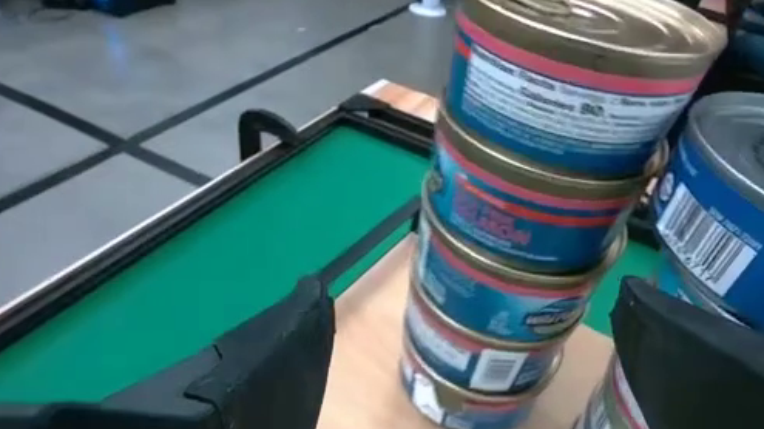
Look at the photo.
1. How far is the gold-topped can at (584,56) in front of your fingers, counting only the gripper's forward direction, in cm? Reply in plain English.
In the pointing direction, the distance still to close between the jaws and the gold-topped can at (584,56) is 4.3 cm.
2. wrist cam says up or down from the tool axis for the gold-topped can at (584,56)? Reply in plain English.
To point straight at the gold-topped can at (584,56), the robot's hand shifts in its camera picture up.
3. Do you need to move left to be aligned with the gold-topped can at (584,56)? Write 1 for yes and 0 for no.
0
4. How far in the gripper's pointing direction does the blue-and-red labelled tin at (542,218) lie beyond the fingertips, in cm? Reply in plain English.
Moving straight along its axis, the tool tip reaches the level of the blue-and-red labelled tin at (542,218) after 5.8 cm.
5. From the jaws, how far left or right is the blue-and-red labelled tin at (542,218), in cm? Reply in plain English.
The TCP must translate sideways to align with the blue-and-red labelled tin at (542,218), by 2.8 cm right.
